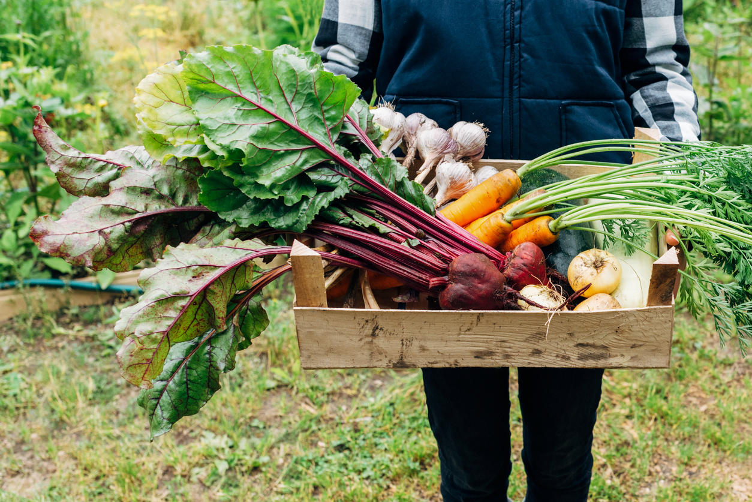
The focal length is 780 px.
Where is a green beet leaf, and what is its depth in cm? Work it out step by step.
Location: (127, 219)
Edges: (43, 251), (198, 191)
Span in pixels = √((198 - 43)² + (251 - 191)²) = 166 px
Physical span ≈ 20.9 cm
Distance from the camera = focal length × physical span / span in pixels = 780 × 20.9 / 166 = 98.2 cm
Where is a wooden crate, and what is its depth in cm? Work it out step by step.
Location: (480, 325)
Edges: (296, 325), (672, 325)
Span in pixels = 672 - 296 = 376 px
Physical span ≈ 43.2 cm
Distance from the camera = focal length × physical span / span in pixels = 780 × 43.2 / 376 = 89.6 cm
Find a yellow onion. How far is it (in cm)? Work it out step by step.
Location: (594, 271)
Edges: (567, 274), (620, 270)
Span in pixels = √((620 - 567)² + (274 - 270)²) = 53 px
Physical span ≈ 6.6 cm
Distance from the camera = focal length × physical span / span in pixels = 780 × 6.6 / 53 = 97.1 cm
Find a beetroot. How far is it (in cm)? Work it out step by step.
Location: (472, 284)
Edges: (439, 303), (498, 270)
Span in pixels = √((498 - 439)² + (303 - 270)²) = 68 px
Physical span ≈ 8.0 cm
Distance from the camera = focal length × physical span / span in pixels = 780 × 8.0 / 68 = 91.8 cm
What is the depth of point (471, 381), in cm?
109.8
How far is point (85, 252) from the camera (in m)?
0.947
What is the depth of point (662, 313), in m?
0.869
